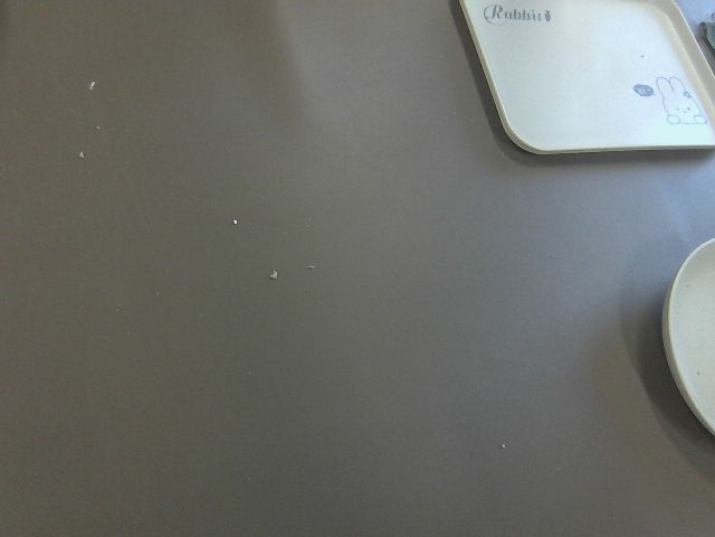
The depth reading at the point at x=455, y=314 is 40 cm.
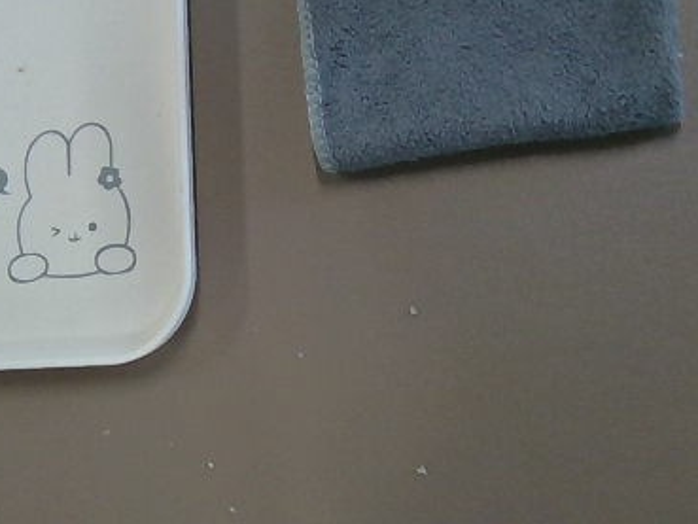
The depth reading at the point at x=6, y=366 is 34 cm.
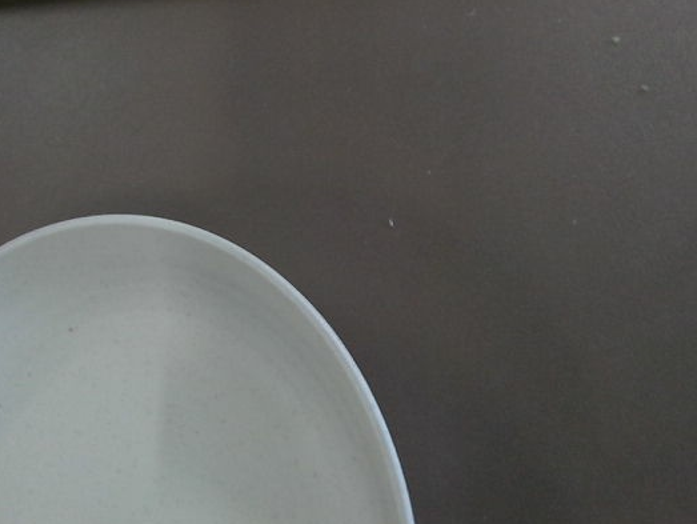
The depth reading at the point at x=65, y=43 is 25 cm.
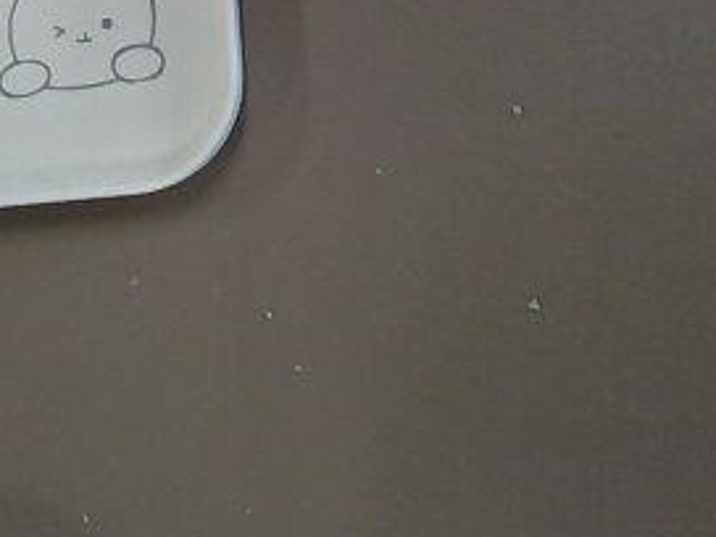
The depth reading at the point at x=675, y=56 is 33 cm.
